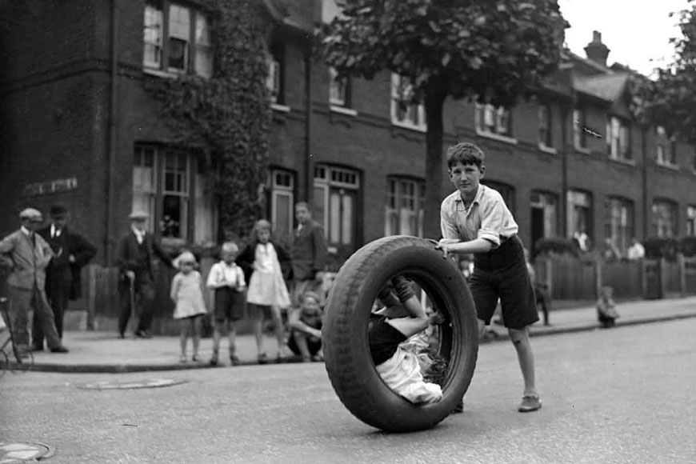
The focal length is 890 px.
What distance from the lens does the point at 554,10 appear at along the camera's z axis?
14984mm

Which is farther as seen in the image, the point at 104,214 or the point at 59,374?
the point at 104,214

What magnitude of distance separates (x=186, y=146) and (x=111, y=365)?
8600 millimetres

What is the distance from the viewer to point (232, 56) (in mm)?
19203

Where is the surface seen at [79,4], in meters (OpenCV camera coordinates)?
(-4.34, -3.68, 14.43)

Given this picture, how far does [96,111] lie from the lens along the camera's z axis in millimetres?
16297

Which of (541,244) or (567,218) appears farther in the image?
(567,218)

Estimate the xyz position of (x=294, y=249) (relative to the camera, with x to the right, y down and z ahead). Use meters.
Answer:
(-0.72, 0.23, 12.09)

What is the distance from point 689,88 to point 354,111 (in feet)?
28.0

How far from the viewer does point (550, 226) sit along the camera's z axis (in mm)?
31297

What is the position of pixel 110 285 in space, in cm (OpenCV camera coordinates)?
(-423, 95, 1586)

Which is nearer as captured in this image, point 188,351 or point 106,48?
point 188,351

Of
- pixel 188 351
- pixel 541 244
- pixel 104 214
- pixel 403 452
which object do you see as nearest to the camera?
pixel 403 452

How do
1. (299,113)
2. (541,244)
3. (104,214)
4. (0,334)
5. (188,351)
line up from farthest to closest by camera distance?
(541,244) > (299,113) > (104,214) > (188,351) > (0,334)

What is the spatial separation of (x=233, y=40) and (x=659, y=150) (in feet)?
79.1

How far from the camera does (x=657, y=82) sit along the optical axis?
23438mm

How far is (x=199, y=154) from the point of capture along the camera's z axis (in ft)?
62.6

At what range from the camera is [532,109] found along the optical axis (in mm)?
29953

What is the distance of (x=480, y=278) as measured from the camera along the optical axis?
20.4 feet

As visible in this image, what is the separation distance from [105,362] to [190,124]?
8693 millimetres

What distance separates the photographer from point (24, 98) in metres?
15.9

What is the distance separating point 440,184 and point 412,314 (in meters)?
10.9

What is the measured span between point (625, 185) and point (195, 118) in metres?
21.5
